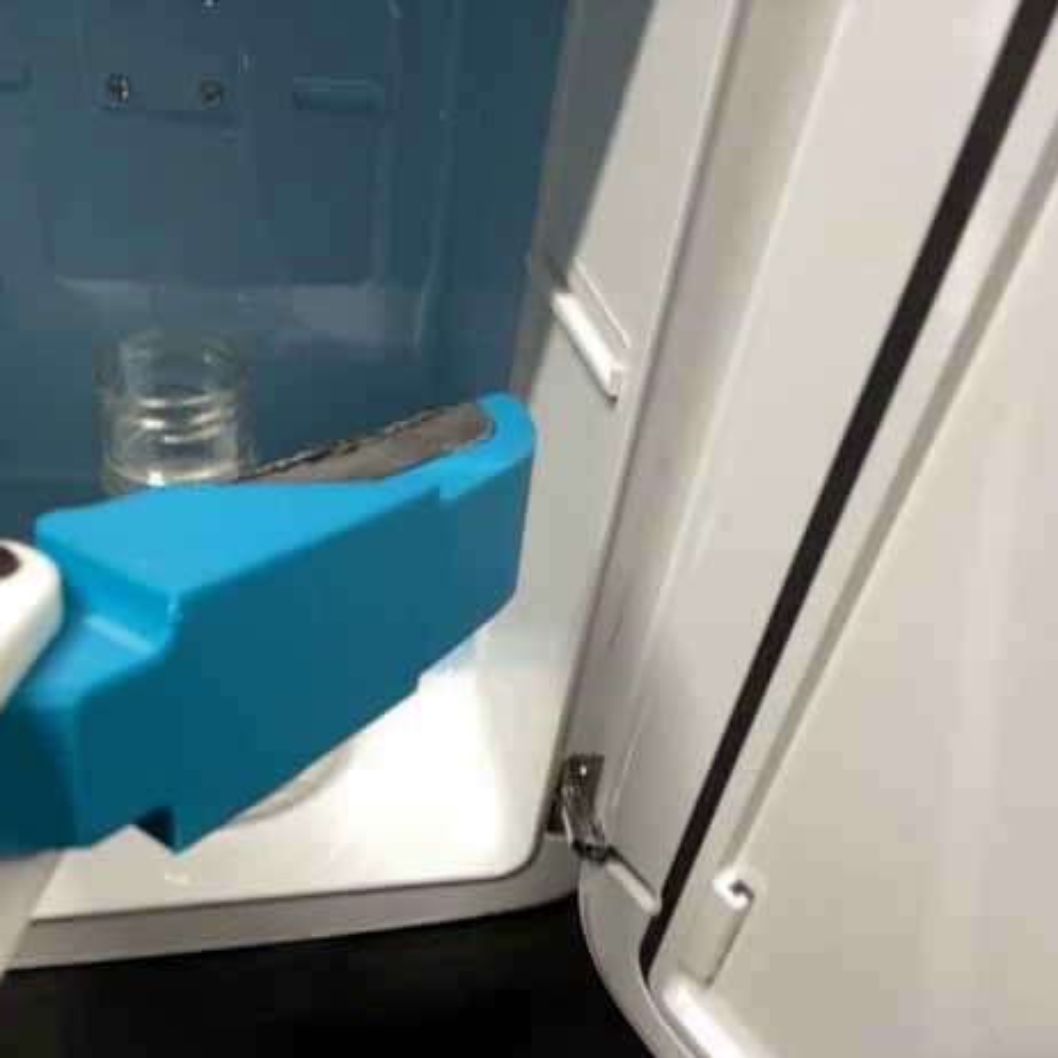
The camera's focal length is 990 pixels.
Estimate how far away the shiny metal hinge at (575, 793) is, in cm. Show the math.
Physical size ≈ 2.6 cm
Endpoints: (572, 756), (580, 854)
Size in pixels = √((580 − 572)² + (854 − 756)²) = 98 px
Depth = focal length × physical size ÷ size in pixels = 990 × 2.6 ÷ 98 = 26.3 cm
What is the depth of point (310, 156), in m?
0.360
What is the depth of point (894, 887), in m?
0.196
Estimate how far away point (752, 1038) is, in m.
0.248
